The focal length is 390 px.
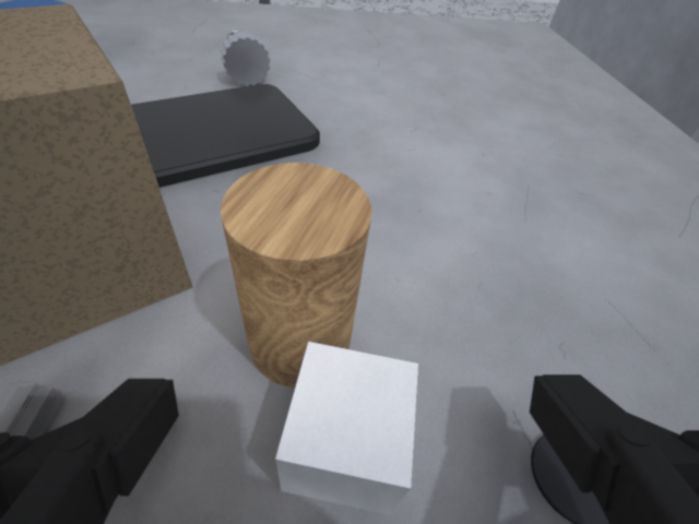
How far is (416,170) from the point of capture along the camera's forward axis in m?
0.203

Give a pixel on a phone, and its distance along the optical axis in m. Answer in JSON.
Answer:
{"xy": [221, 131], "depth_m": 0.197}

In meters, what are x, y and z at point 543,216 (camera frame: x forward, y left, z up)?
(0.186, -0.093, 0.022)

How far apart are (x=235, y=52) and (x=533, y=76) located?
223 millimetres

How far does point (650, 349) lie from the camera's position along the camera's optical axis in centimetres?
14.0

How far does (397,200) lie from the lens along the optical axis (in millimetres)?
185

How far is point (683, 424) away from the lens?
0.399ft

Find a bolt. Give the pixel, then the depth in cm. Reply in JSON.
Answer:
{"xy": [245, 58], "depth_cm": 23.8}

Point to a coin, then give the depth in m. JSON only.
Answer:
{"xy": [563, 487], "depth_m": 0.105}

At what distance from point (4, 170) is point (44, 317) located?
1.89 inches

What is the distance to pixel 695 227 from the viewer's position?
0.190 m

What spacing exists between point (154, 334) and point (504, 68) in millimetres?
316

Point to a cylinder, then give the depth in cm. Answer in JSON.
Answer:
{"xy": [295, 260], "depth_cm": 7.6}

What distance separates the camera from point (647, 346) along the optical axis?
140 mm

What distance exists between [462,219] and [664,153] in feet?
0.524

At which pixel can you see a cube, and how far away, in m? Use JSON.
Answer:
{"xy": [350, 429], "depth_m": 0.085}

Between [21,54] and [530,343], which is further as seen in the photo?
[530,343]

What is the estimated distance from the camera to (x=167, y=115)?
0.203m

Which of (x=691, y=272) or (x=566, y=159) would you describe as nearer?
(x=691, y=272)

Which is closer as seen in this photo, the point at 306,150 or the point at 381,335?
the point at 381,335

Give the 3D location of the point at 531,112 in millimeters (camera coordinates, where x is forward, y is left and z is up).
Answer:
(260, -121, 100)

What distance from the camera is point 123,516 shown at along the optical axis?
0.307 ft
